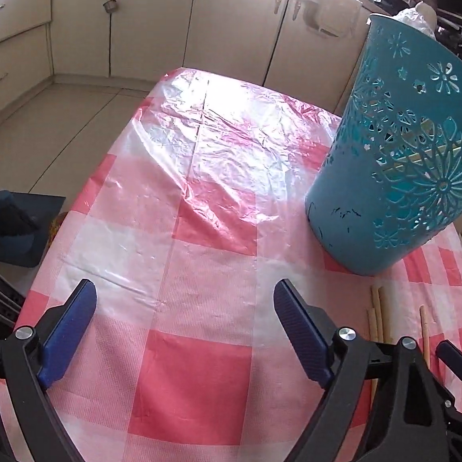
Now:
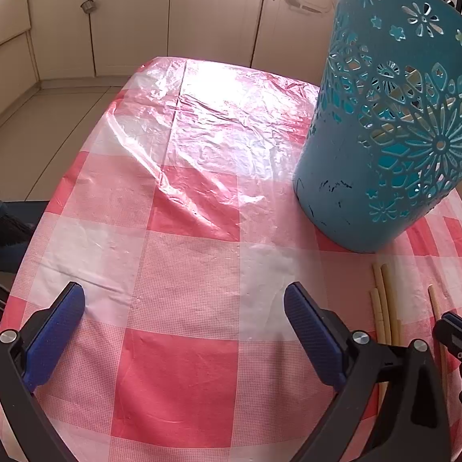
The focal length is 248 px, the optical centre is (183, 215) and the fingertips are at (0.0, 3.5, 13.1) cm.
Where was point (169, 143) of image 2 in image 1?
[194, 157]
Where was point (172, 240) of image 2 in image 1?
[196, 250]
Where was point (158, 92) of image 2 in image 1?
[183, 104]
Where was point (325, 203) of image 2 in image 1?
[335, 227]
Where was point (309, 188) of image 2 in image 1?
[321, 212]
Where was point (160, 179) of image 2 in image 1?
[185, 190]
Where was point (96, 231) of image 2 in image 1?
[122, 234]
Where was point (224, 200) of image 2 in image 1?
[244, 216]
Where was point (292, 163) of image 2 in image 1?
[305, 186]
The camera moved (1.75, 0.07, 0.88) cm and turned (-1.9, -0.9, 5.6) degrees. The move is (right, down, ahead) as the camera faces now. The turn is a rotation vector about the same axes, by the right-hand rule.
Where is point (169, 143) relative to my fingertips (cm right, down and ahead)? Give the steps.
Match in image 1: (194, 157)
Lens distortion: small
Corrected for the turn = (194, 157) rotated by (1.9, 0.9, -5.6) degrees = (192, 147)
Disparity in x = 192 - 169 = 23 px
Pixels from centre = 192 - 183 = 9 px
Depth = (focal length × move right - pixels from centre × move ahead) / disparity = (248 × 1.75 - 9 × 0.88) / 23 = (434 - 7.92) / 23 = 426.08 / 23 = 18.5 cm
Right of the camera = (x - centre x) × depth / focal length = (169 - 183) × 18.5 / 248 = -1.0 cm
Down from the camera = (y - centre y) × depth / focal length = (143 - 215) × 18.5 / 248 = -5.4 cm
From the fingertips = (right, down, depth) - fingertips = (-1.0, -5.4, 18.5) - (0.0, 3.5, 13.1) = (-1.0, -8.9, 5.4) cm
If I closed now, would that point be between the fingertips? no
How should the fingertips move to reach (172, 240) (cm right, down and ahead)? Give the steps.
Match in image 1: (196, 250)
Lens distortion: small
Corrected for the turn = (196, 250) rotated by (1.9, 0.9, -5.6) degrees = (203, 240)
Disparity in x = 203 - 172 = 31 px
Pixels from centre = 203 - 183 = 20 px
Depth = (focal length × move right - pixels from centre × move ahead) / disparity = (248 × 1.75 - 20 × 0.88) / 31 = (434 - 17.6) / 31 = 416.4 / 31 = 13.4 cm
Right of the camera = (x - centre x) × depth / focal length = (172 - 183) × 13.4 / 248 = -0.6 cm
Down from the camera = (y - centre y) × depth / focal length = (240 - 215) × 13.4 / 248 = 1.4 cm
From the fingertips = (right, down, depth) - fingertips = (-0.6, 1.4, 13.4) - (0.0, 3.5, 13.1) = (-0.6, -2.1, 0.3) cm
If I closed now, would that point be between the fingertips? no
